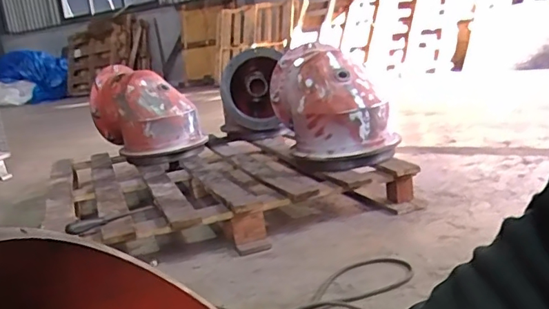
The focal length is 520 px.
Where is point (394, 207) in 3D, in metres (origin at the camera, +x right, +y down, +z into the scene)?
(0.349, 0.153, 1.505)

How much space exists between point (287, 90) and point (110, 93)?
2.376 ft

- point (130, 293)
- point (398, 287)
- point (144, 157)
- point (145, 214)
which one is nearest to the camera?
point (130, 293)

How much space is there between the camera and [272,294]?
3.628 ft

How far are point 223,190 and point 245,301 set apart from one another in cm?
49.1

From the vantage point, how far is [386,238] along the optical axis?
4.364 ft

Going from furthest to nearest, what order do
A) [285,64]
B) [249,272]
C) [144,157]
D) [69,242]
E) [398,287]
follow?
[144,157]
[285,64]
[249,272]
[398,287]
[69,242]

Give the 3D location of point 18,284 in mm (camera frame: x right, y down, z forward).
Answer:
(-172, 88, 350)

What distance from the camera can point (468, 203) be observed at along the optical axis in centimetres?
150.7

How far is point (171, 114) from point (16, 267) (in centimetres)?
160.2

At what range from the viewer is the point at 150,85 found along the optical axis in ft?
6.286

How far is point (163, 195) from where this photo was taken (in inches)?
60.55

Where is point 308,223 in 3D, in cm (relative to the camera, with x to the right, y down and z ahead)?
(10.2, 20.4, 154.7)

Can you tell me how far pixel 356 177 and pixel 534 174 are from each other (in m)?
0.654

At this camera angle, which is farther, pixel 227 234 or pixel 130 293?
pixel 227 234

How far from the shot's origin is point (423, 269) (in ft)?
3.782

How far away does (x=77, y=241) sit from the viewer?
0.372 meters

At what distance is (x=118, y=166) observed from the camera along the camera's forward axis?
93.90 inches

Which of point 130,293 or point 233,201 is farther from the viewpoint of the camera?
point 233,201

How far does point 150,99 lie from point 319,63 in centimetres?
68.6

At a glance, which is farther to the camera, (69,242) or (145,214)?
(145,214)

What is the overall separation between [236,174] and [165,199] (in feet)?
1.814

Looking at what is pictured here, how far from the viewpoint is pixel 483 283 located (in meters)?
0.331
